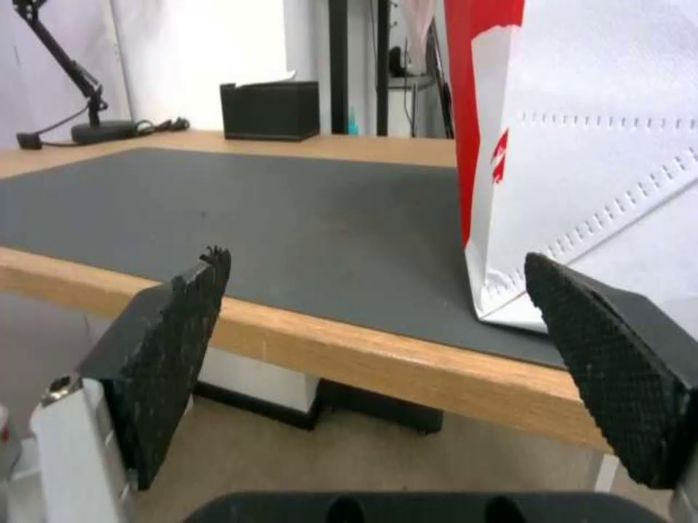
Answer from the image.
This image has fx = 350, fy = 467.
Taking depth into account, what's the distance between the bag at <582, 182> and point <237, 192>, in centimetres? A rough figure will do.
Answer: 42
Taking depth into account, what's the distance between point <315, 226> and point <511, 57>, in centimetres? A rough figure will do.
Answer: 24
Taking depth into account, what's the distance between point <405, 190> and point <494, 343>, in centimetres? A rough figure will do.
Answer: 28
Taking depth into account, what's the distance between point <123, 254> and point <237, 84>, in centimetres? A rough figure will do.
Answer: 54
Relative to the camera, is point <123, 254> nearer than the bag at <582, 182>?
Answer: No
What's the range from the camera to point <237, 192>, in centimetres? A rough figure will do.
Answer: 50
